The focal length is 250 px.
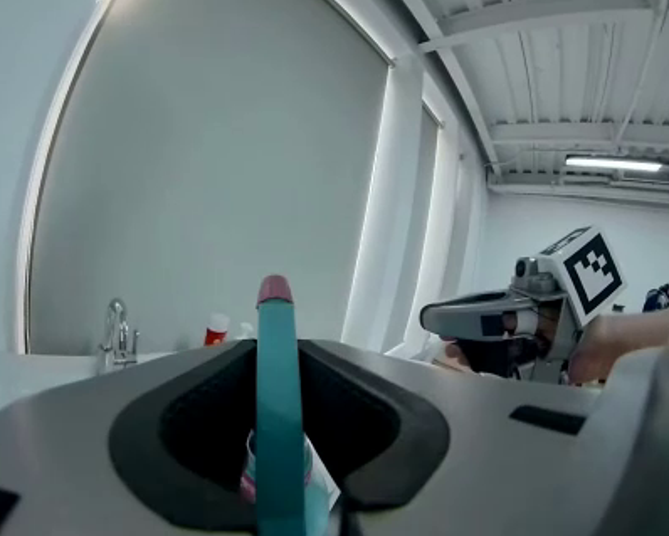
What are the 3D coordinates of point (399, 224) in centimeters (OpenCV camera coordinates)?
(37.9, -24.5, 146.8)

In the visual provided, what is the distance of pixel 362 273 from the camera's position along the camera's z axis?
4.924ft

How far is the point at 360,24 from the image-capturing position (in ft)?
3.49

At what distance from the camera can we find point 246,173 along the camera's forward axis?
2.705 feet

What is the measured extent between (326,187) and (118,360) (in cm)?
104.7

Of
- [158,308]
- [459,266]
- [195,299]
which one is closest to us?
[158,308]

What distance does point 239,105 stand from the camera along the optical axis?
72.7cm

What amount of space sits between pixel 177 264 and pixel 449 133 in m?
2.45

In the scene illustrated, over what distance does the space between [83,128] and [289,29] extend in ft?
3.04

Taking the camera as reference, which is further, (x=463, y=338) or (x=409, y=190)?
(x=409, y=190)

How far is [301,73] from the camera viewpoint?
2.924 feet

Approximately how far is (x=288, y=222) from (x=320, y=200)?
0.21m

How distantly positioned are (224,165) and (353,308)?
1077 mm

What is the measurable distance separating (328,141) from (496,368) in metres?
1.11

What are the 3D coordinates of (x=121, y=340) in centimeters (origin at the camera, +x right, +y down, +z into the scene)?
(-50.0, 20.3, 49.0)

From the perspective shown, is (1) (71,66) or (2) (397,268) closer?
(1) (71,66)

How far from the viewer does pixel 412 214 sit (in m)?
1.88

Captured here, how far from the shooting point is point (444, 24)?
1.19 m

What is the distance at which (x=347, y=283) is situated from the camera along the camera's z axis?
4.787ft

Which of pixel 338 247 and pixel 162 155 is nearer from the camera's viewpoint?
pixel 162 155

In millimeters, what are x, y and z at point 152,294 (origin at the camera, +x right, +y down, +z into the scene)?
(-560, 107, 675)

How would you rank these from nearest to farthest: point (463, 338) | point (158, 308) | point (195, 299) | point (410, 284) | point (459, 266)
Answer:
point (463, 338), point (158, 308), point (195, 299), point (410, 284), point (459, 266)

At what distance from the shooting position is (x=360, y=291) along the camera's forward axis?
150.6 centimetres
